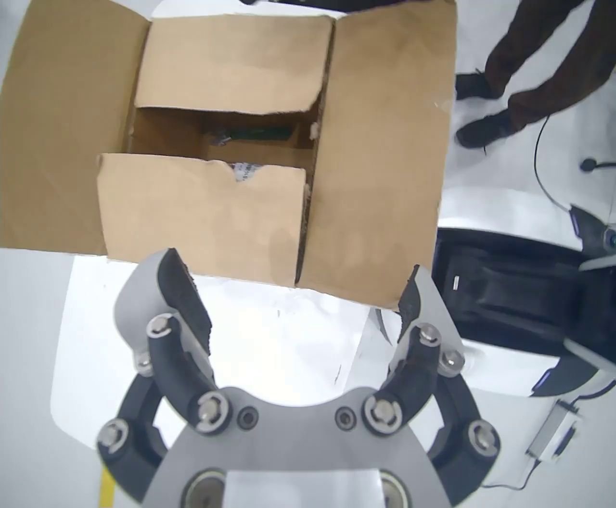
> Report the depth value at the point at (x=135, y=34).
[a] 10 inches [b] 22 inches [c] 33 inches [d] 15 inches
[a]
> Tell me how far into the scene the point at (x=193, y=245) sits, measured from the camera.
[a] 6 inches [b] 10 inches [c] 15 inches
[b]
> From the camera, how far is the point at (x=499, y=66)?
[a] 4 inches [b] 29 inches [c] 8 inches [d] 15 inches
[b]
